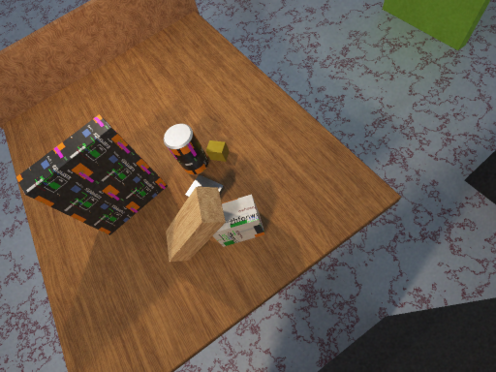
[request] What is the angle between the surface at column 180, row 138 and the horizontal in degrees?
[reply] 1 degree
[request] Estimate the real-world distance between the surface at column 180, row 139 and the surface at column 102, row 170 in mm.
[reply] 162 millimeters
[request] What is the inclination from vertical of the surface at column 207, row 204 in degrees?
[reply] 50 degrees
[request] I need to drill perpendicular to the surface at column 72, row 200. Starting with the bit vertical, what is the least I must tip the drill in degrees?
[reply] 90 degrees
